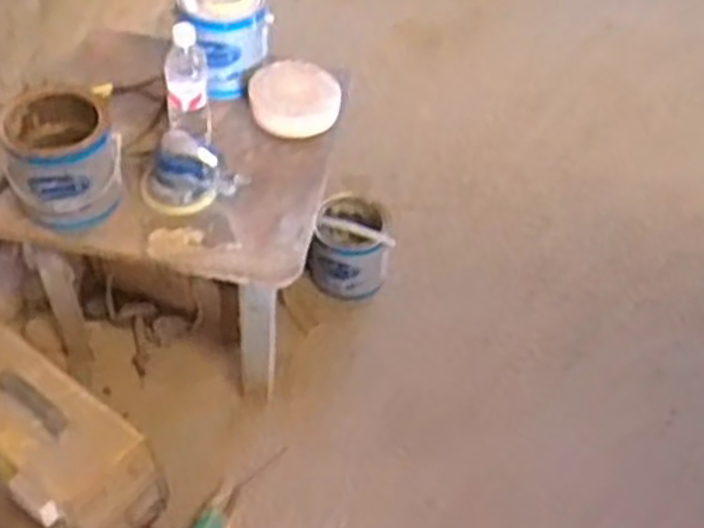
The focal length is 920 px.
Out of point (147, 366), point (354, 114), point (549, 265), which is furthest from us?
point (354, 114)

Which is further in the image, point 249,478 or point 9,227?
point 249,478

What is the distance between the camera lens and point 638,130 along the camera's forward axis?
225.2cm

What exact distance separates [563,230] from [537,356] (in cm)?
37.8

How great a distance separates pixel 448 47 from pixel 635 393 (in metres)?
1.13

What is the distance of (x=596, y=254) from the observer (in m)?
2.04

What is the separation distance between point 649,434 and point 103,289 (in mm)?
1093

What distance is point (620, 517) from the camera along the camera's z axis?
63.12 inches

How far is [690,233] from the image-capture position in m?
2.08

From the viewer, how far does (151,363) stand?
177.3 centimetres

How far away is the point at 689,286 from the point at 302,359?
0.86 meters

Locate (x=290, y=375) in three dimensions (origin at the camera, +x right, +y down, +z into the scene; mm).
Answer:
(-119, 216, 1785)

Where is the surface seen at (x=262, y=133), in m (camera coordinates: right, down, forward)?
(-0.151, -0.221, 1.558)

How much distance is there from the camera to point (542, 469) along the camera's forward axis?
1.65 m

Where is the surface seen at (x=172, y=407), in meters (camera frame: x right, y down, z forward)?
(-0.339, 0.271, 1.735)

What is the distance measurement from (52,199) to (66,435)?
0.35 m

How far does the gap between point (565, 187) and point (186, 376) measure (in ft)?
3.25

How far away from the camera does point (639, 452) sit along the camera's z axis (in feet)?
5.56

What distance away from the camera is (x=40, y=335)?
1.77m

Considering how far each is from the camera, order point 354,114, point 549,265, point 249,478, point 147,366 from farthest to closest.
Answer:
point 354,114
point 549,265
point 147,366
point 249,478

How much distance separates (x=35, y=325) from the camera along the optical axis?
1769mm

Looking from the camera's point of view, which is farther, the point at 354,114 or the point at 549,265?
the point at 354,114

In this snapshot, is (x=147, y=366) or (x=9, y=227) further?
(x=147, y=366)
